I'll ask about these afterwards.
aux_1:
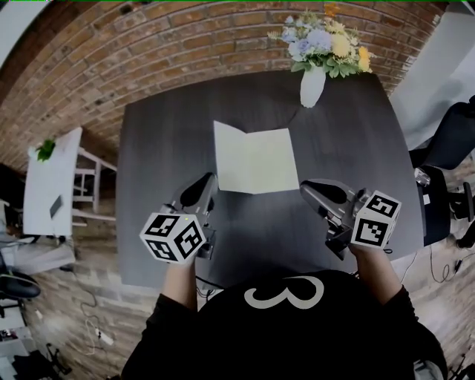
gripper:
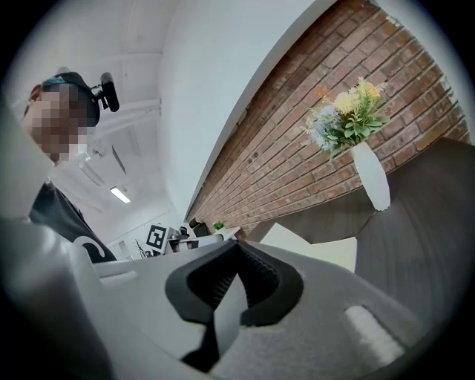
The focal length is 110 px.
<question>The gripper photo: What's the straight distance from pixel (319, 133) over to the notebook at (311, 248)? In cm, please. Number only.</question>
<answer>34.5</answer>
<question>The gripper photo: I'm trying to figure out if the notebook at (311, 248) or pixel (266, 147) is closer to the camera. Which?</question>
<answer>notebook at (311, 248)</answer>
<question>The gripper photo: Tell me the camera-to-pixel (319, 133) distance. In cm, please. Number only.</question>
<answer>24.5</answer>
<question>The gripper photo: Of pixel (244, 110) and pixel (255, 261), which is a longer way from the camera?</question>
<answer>pixel (244, 110)</answer>
